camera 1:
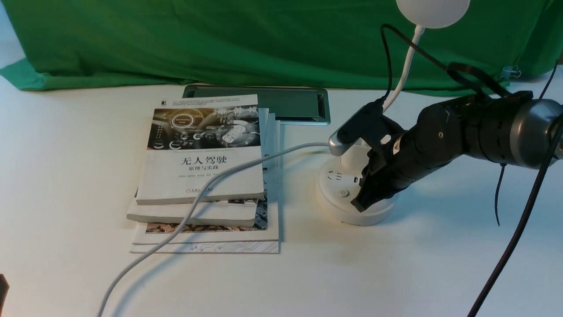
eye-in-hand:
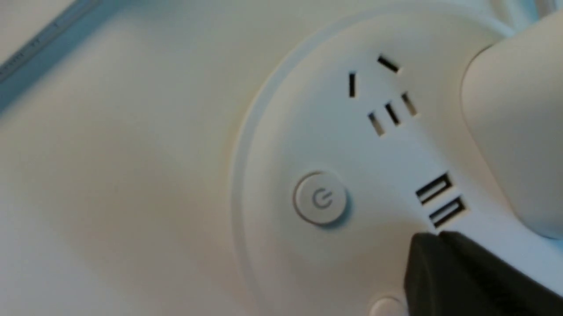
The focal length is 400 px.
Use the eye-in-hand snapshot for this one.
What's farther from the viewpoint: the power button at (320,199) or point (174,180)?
point (174,180)
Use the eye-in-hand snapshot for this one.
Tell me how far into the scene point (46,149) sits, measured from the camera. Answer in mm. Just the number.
130
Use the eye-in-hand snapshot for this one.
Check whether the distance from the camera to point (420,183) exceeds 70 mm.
yep
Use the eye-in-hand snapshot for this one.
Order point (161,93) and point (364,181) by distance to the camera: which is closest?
point (364,181)
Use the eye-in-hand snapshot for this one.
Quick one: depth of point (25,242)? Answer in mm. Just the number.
129
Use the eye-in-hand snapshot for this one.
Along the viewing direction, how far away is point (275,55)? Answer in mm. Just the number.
143
